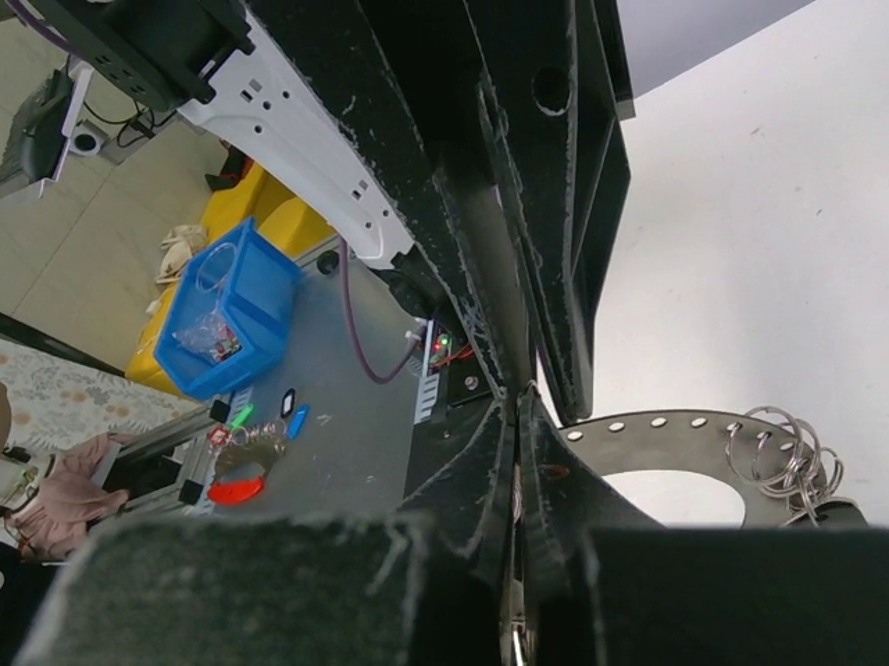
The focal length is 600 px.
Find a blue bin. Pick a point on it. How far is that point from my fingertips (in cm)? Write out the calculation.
Where the fingertips would meet: at (519, 410), depth ≈ 14.9 cm
Blue bin: at (239, 283), depth ≈ 84.8 cm
Ahead = object depth − fingertip depth = 84.8 − 14.9 = 69.9 cm
Right of the fingertips ≈ -40.3 cm
Down from the fingertips ≈ -9.6 cm
Total distance = √(ahead² + right² + down²) = √(69.9² + (-40.3)² + (-9.6)²) = 81.3 cm
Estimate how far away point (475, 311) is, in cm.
14.6
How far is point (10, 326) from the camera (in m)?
2.219
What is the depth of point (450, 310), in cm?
63.1
